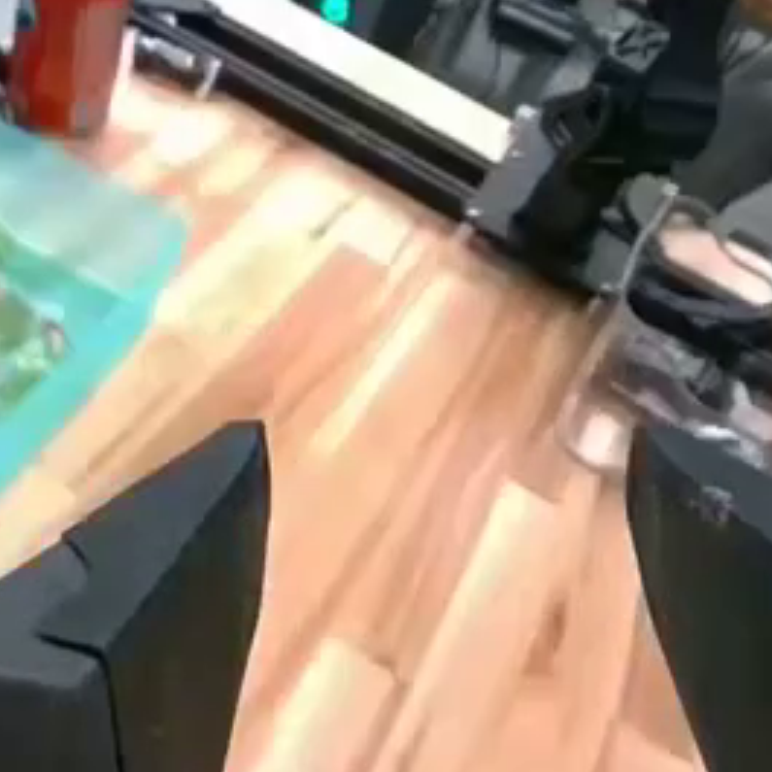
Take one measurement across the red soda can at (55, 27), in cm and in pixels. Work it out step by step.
Real span: about 6.2 cm
Endpoints: (16, 23), (120, 36)
Apparent span = sqrt((120 - 16)^2 + (36 - 23)^2) = 105 px
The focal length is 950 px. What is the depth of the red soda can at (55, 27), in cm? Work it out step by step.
Distance = focal length * real span / apparent span = 950 * 6.2 / 105 = 56.1 cm
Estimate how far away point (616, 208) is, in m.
0.70
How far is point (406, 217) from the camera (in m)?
0.68
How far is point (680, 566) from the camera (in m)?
0.09
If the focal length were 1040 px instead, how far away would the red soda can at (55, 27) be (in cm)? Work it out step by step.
Distance = focal length * real span / apparent span = 1040 * 6.2 / 105 = 61.4 cm
